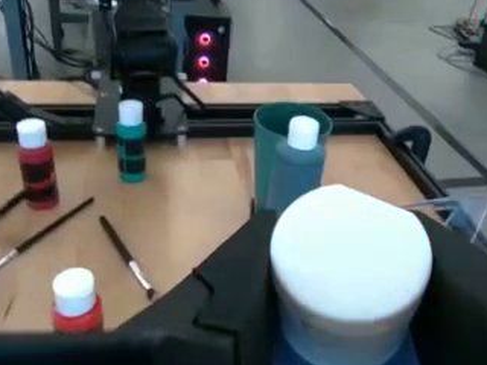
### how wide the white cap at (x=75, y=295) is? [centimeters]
2.7 centimetres

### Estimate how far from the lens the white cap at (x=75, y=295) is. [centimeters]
33.6 centimetres

